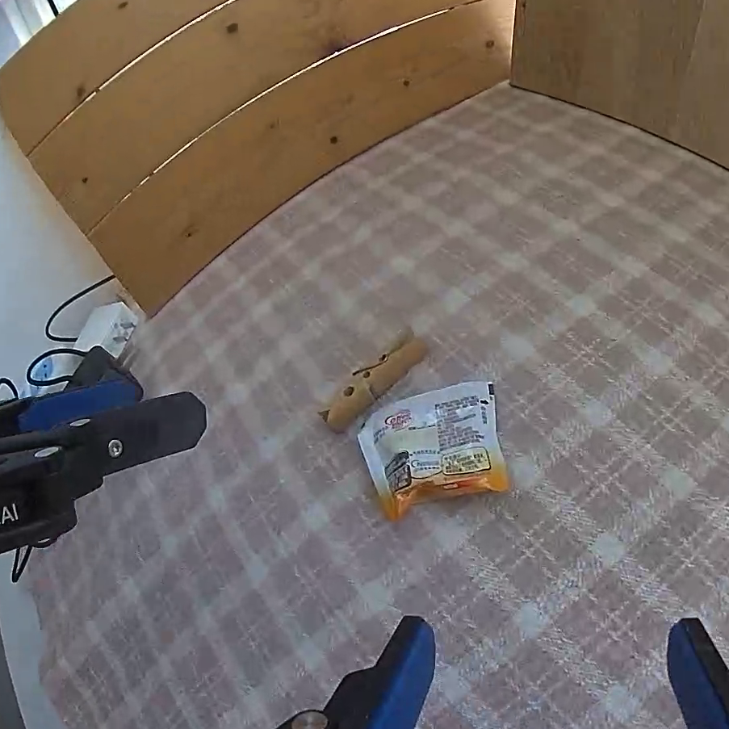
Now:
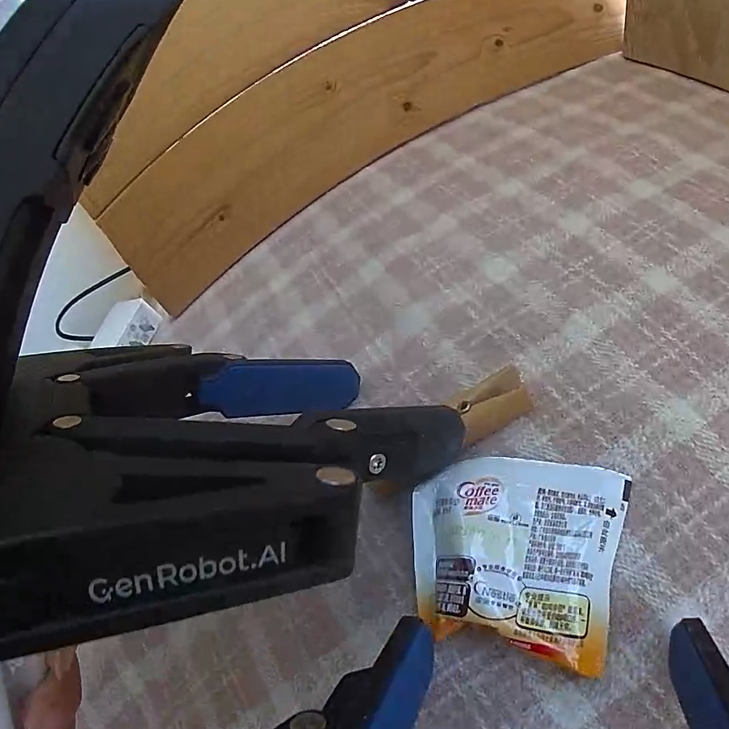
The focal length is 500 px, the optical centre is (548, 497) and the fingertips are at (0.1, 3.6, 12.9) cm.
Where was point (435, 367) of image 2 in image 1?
[360, 334]
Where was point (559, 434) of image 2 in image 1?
[441, 367]
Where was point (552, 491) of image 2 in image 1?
[444, 403]
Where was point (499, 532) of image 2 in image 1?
[418, 434]
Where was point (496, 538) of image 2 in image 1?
[418, 437]
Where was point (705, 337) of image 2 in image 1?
[542, 297]
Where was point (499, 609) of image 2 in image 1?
[431, 470]
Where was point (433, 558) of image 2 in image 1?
[381, 467]
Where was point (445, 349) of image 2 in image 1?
[366, 321]
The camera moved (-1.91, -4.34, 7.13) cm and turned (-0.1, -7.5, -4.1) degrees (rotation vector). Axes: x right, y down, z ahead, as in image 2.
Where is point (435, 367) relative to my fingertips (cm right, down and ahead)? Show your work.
Same point in image 1: (360, 334)
Lens distortion: too large to triangulate
Estimated depth ≈ 16.8 cm
Right of the camera ≈ -4.0 cm
Down from the camera ≈ -4.5 cm
From the fingertips = (right, down, depth) - fingertips = (-4.0, -4.5, 16.8) - (0.1, 3.6, 12.9) = (-4.1, -8.1, 3.9) cm
Would the fingertips close on that exact spot? no
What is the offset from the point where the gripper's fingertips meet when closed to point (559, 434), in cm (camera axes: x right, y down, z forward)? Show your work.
Same point in image 1: (441, 367)
Lens distortion: too large to triangulate
Estimated depth ≈ 15.1 cm
Right of the camera = (x - centre x) · depth / focal length = (559 - 548) · 15.1 / 500 = 0.3 cm
Down from the camera = (y - centre y) · depth / focal length = (434 - 497) · 15.1 / 500 = -1.9 cm
From the fingertips = (right, down, depth) - fingertips = (0.3, -1.9, 15.1) - (0.1, 3.6, 12.9) = (0.2, -5.5, 2.2) cm
Would the fingertips close on that exact spot? no
